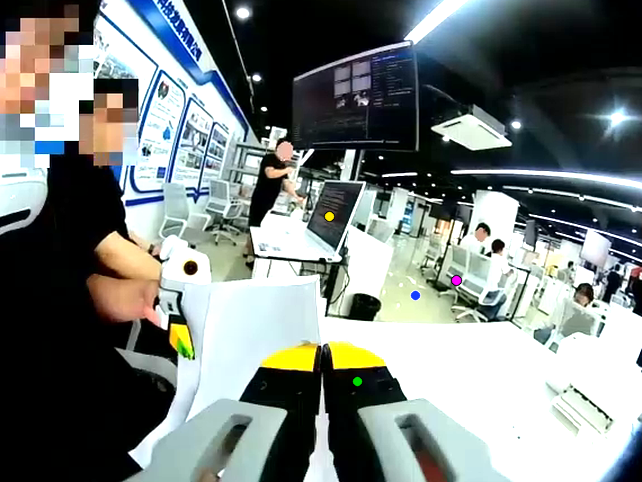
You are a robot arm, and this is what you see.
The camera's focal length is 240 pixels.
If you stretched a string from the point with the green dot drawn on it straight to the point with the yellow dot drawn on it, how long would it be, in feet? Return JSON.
{"result_ft": 2.5}
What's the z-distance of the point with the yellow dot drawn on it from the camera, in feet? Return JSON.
{"result_ft": 2.7}
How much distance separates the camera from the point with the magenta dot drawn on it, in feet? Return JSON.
{"result_ft": 9.7}
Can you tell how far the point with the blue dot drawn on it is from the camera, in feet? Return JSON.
{"result_ft": 11.0}
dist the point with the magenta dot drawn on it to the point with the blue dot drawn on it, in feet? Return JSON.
{"result_ft": 2.3}
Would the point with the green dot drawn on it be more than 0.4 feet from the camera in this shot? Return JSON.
{"result": false}
